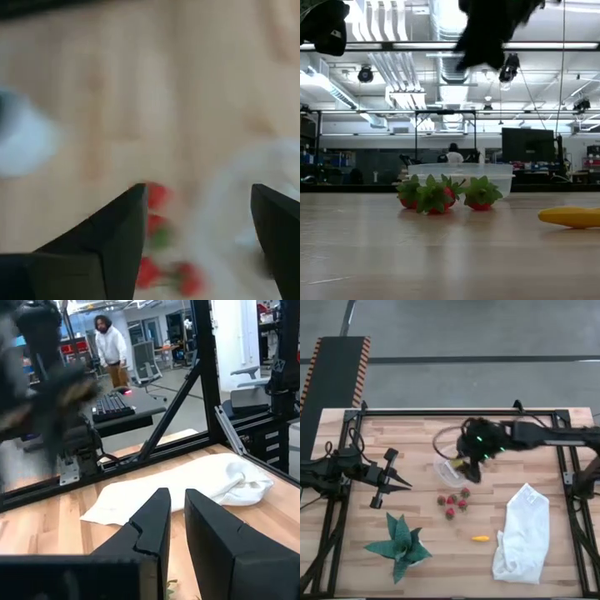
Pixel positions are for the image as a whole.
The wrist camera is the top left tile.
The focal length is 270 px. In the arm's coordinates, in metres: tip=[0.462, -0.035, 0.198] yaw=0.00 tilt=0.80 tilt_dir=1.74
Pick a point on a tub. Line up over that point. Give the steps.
Tub: at (236, 237)
Spot straight below the gripper: (223, 243)
Error right in the image ≈ 0.014 m
Error up in the image ≈ 0.006 m
Image right, in the arm's axes = (cos(yaw), sin(yaw)) = (cos(0.00), sin(0.00)) = (1.000, 0.000)
Image up, in the arm's axes = (-sin(yaw), cos(yaw)) = (0.000, 1.000)
Move = error right · image right + error up · image up = 0.014 · (1.000, 0.000) + 0.006 · (0.000, 1.000) = (0.014, 0.006) m
New position = tip + move = (0.462, -0.035) + (0.014, 0.006) = (0.476, -0.029) m
Length of the move = √(0.014² + 0.006²) = 0.015 m
Already lined up (within 0.02 m)? 0.015 < 0.02, so yes
